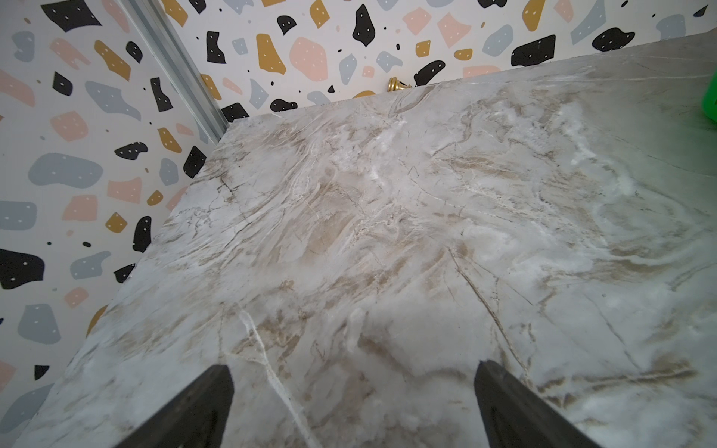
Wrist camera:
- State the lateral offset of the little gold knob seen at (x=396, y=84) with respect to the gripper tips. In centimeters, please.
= 6.7 to the right
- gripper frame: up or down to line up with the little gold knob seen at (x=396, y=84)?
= up
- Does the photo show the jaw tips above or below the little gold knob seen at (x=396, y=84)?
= Below.
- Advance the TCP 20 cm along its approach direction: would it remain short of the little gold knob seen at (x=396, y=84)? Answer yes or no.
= Yes.
